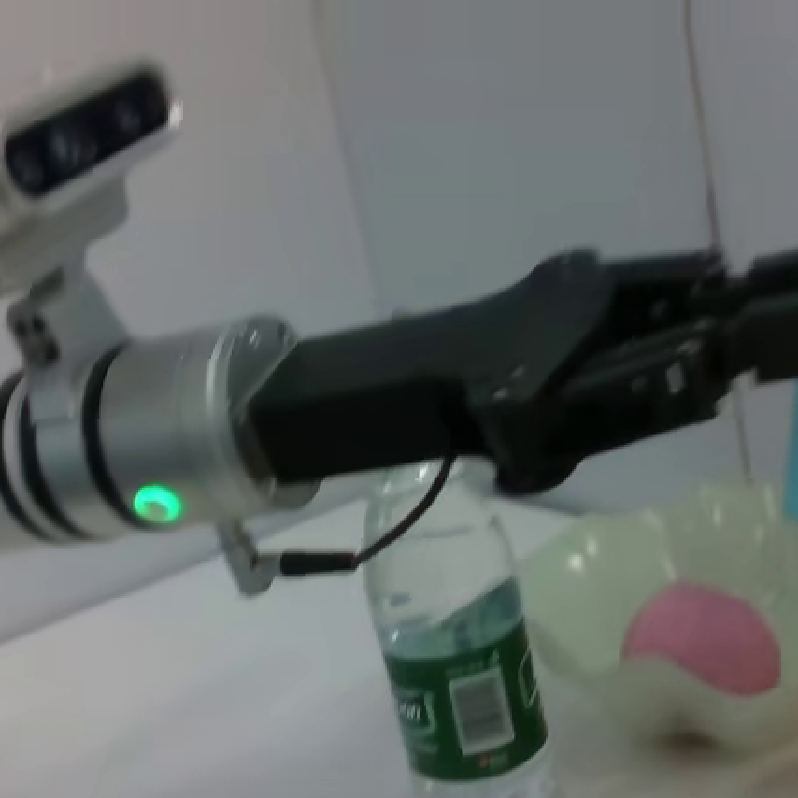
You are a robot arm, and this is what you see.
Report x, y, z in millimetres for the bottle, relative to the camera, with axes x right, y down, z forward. 22, 86, 436
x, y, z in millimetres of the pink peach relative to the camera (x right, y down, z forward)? 123, 78, 464
